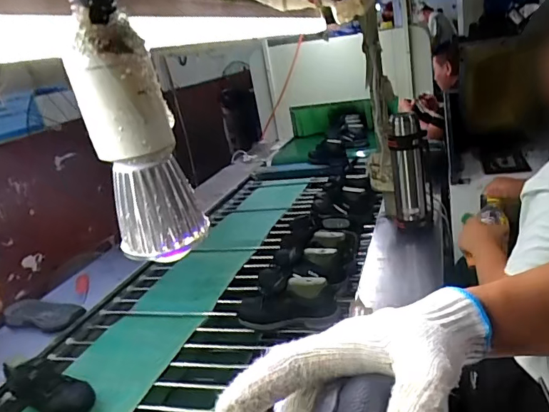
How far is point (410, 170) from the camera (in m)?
1.494
